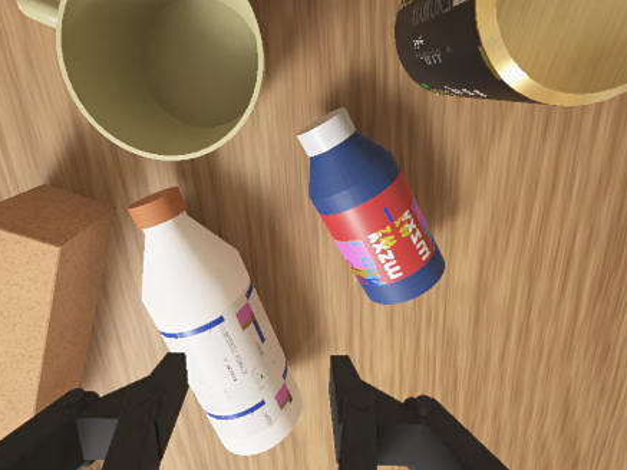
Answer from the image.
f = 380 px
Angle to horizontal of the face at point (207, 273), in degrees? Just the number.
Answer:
48
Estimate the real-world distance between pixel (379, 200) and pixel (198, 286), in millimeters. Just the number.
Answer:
107
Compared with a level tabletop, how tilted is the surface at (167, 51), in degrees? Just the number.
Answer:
0
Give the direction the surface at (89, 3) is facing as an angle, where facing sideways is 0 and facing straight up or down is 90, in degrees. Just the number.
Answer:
3
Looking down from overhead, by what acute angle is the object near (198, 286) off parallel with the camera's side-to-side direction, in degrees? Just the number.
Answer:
71
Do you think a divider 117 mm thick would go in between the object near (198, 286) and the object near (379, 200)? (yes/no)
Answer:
No.
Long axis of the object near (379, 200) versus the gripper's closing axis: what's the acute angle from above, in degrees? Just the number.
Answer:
59
